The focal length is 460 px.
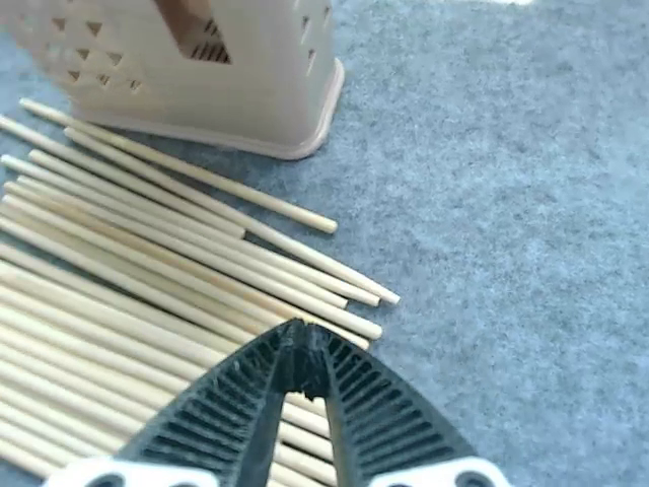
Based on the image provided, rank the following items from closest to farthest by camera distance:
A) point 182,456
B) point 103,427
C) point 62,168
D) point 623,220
point 182,456, point 103,427, point 623,220, point 62,168

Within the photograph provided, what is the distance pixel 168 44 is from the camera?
175 millimetres

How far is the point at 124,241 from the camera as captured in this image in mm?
206

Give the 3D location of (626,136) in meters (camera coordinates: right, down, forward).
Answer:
(0.138, -0.051, 0.219)

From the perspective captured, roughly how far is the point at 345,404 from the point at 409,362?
0.292ft

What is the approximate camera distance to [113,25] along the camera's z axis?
6.81 inches

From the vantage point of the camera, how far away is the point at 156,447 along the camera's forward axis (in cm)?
8.1

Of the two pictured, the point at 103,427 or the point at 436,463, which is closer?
the point at 436,463

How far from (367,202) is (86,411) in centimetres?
14.2

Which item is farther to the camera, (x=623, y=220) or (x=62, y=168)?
(x=62, y=168)

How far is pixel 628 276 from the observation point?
0.620 feet

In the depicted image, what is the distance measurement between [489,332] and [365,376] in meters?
0.097

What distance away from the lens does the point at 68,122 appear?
9.40 inches

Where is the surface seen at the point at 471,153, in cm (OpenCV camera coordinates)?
(6.5, -4.3, 22.0)

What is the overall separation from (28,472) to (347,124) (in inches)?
7.88

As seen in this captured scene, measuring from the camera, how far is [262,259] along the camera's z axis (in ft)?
0.655

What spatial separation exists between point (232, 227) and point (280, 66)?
72 millimetres

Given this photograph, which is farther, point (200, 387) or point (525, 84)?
point (525, 84)

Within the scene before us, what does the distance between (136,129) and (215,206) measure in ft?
0.217

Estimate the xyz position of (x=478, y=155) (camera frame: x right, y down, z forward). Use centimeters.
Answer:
(6.8, -4.2, 21.9)

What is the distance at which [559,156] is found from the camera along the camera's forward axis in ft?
0.708

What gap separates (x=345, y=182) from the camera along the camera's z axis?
0.217 meters

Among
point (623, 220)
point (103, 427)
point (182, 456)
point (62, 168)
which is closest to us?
point (182, 456)
